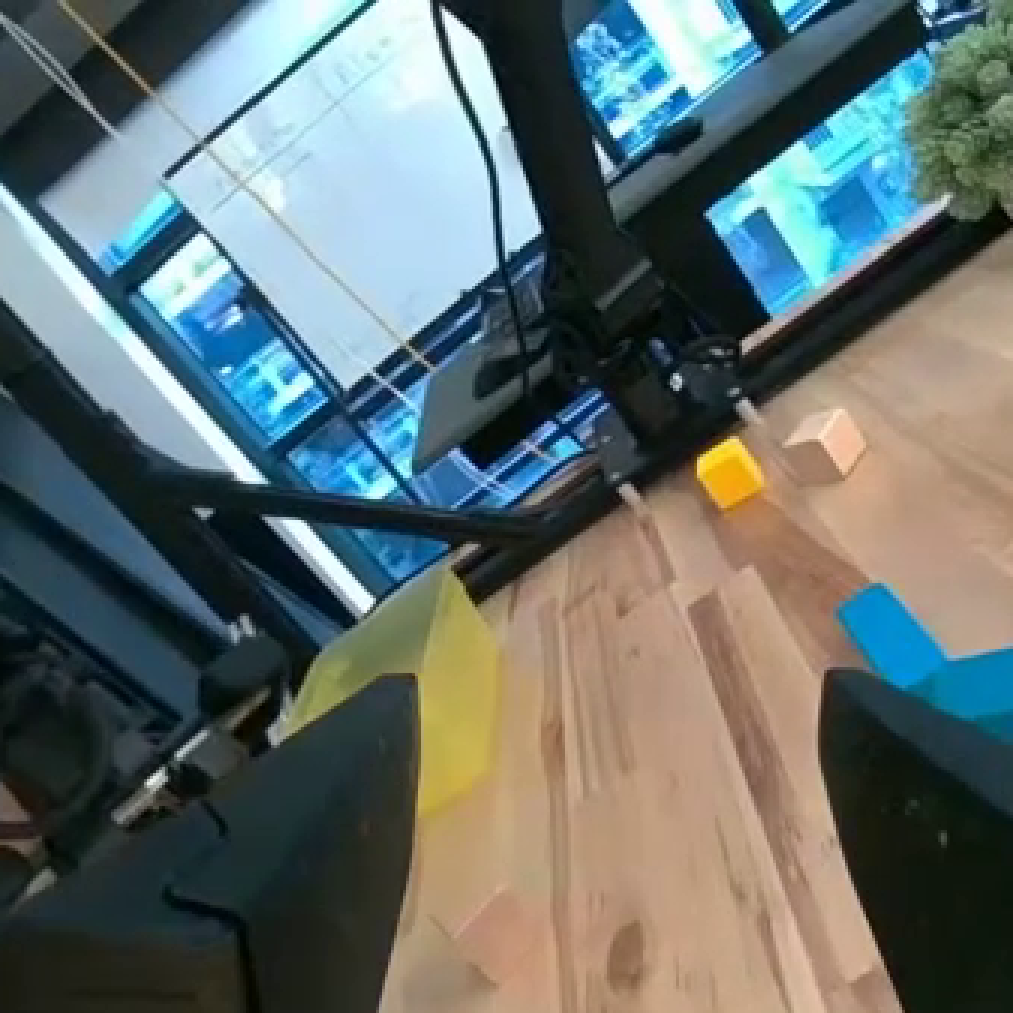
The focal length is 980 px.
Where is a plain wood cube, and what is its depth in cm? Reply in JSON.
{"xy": [825, 449], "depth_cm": 55.1}
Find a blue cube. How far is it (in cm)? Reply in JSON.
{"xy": [990, 689], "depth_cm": 30.8}
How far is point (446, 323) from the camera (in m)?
3.447
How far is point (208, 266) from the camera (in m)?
3.466
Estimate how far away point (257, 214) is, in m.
3.375
